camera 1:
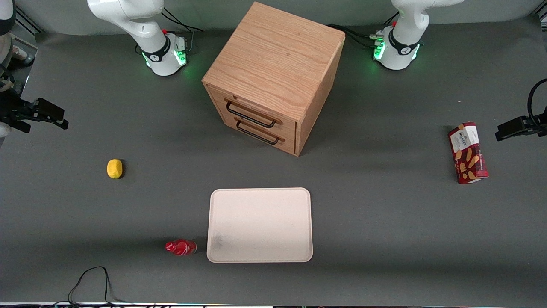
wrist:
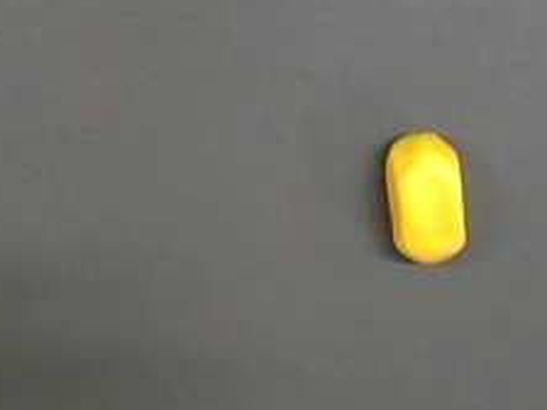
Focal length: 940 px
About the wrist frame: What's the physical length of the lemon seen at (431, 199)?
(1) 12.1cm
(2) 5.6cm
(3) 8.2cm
(3) 8.2cm
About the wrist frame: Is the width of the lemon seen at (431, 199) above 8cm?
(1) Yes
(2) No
(2) No
